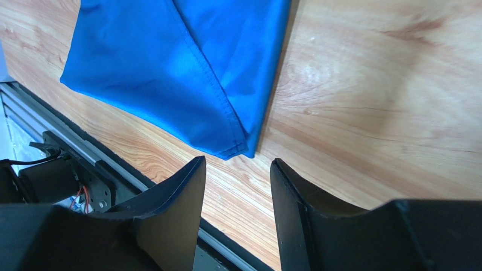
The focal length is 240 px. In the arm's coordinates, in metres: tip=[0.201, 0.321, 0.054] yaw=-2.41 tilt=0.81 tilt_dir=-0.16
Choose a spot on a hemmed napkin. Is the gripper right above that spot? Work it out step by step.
Hemmed napkin: pixel (169, 62)
Where the gripper would land: (267, 144)
Offset right in the image: about -0.088 m
Offset up in the image: about 0.060 m
Image right, in the arm's axes = (cos(yaw), sin(yaw)) = (cos(-2.41), sin(-2.41)) = (-0.744, -0.668)
Image up, in the arm's axes = (-sin(yaw), cos(yaw)) = (0.668, -0.744)
Move = offset right * image right + offset up * image up = -0.088 * (-0.744, -0.668) + 0.060 * (0.668, -0.744) = (0.106, 0.014) m
Goal = tip + move = (0.201, 0.321) + (0.106, 0.014) = (0.307, 0.335) m
Length of the move = sqrt(0.106^2 + 0.014^2) = 0.107 m
Lined up (within 0.02 m)? 0.107 >= 0.02, so no
